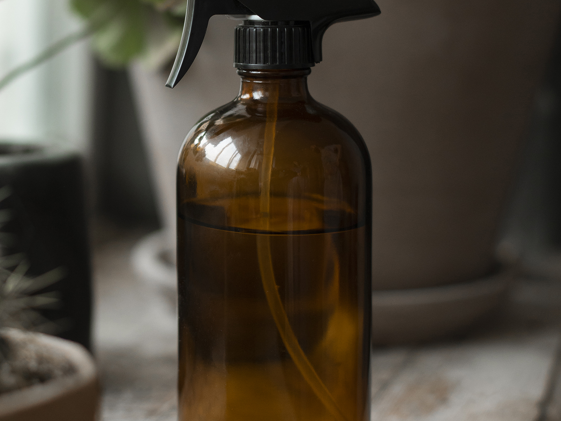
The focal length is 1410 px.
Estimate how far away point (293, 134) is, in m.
0.55
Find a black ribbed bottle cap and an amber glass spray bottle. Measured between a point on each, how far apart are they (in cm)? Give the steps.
Black ribbed bottle cap: pixel (273, 45), depth ≈ 54.3 cm
Amber glass spray bottle: pixel (267, 227), depth ≈ 54.2 cm
Gap in the image plane ≈ 7.0 cm
Depth gap = 54.3 − 54.2 = 0.1 cm
Straight-line distance = √(gap in the image plane² + depth gap²) = √(7.0² + 0.1²) = 7.0 cm
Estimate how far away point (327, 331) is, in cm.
55.0
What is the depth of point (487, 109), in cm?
72.8
